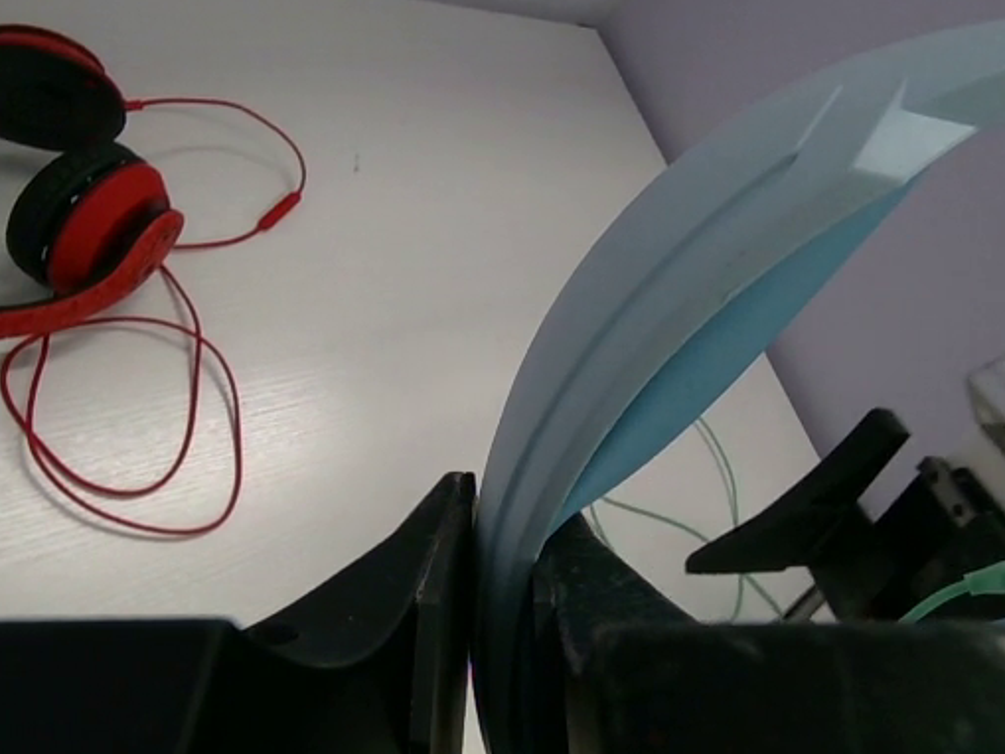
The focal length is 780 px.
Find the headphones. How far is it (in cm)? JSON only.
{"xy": [95, 224], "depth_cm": 39.6}
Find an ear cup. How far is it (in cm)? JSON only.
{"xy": [38, 91], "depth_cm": 42.3}
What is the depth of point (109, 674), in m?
0.03
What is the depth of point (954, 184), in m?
0.75
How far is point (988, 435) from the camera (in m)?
0.33
